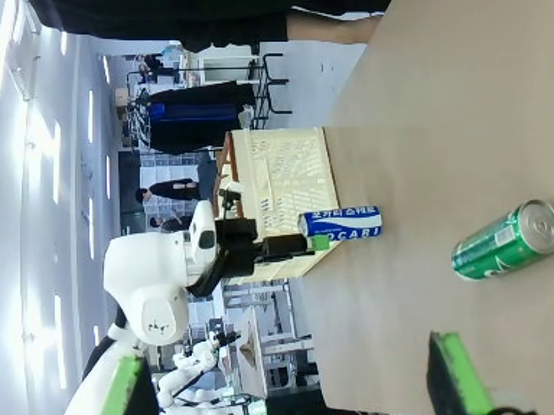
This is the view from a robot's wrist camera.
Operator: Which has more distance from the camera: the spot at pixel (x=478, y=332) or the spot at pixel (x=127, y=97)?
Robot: the spot at pixel (x=127, y=97)
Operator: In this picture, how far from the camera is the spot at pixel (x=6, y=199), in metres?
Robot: about 3.72 m
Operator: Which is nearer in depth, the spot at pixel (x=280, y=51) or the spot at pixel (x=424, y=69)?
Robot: the spot at pixel (x=424, y=69)
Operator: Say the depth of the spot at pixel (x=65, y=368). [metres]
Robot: about 4.36 m
